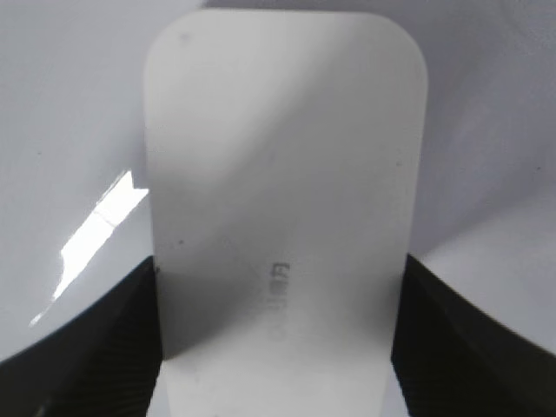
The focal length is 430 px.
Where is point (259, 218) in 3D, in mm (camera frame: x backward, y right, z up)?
(-103, -5, -6)

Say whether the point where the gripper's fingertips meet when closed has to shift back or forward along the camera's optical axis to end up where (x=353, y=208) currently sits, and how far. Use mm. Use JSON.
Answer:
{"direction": "back", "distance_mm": 19}

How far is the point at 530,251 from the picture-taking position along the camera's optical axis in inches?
5.38

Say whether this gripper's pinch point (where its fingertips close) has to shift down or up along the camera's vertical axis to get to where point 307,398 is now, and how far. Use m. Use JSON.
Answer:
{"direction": "down", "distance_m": 0.031}

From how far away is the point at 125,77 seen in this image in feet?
0.390

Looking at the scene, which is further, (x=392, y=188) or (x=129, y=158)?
(x=129, y=158)

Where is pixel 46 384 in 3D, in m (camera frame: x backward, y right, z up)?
(-0.064, -0.035, -0.029)

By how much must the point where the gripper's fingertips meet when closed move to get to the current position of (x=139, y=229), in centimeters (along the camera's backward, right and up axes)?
(-1.6, -4.4, 1.4)

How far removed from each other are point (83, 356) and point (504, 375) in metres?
0.067

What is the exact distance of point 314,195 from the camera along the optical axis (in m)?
0.101

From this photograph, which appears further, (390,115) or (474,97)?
(474,97)

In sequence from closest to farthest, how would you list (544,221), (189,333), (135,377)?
(135,377)
(189,333)
(544,221)

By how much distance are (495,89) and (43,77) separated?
0.409 ft

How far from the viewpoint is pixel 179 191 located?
0.102 m

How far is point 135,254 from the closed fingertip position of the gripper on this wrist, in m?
0.050

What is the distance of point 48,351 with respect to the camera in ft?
0.244

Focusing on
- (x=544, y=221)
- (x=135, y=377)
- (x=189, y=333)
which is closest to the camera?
(x=135, y=377)

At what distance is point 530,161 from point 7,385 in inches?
5.31

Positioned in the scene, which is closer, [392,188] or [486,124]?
[392,188]

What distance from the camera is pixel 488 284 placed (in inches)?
5.58

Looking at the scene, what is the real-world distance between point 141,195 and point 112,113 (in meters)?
0.026

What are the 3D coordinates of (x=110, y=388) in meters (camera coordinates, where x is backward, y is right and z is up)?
(-0.080, -0.031, -0.036)

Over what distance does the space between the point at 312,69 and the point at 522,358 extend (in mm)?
67

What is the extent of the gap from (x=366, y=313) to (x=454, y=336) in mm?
34

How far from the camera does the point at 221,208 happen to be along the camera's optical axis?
10.2 cm

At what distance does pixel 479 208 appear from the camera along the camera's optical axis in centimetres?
13.1

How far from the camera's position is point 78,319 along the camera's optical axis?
0.086 m
